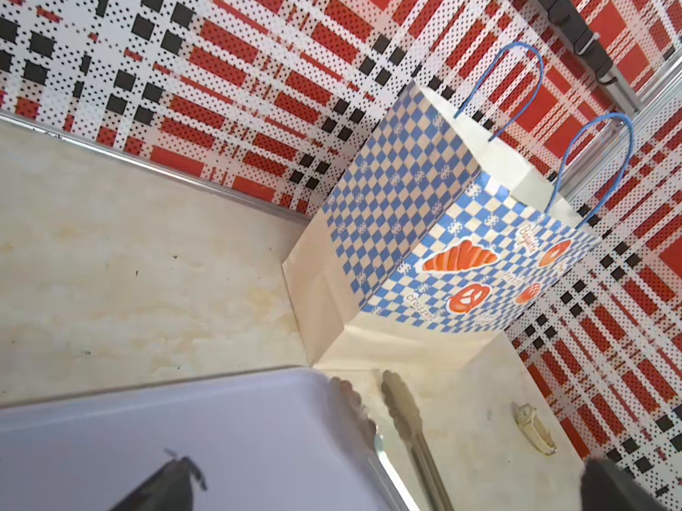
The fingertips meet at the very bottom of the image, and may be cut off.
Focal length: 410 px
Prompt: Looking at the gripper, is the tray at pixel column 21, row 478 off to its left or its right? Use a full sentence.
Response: To center on the tray at pixel column 21, row 478, the arm must translate left.

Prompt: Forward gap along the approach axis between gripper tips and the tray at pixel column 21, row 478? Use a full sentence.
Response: Along the gripper's pointing direction, the tray at pixel column 21, row 478 lies ahead of the fingertips by 104 mm.

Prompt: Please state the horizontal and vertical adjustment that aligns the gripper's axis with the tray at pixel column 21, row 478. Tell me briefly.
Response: You'd move 221 mm left and 137 mm down.

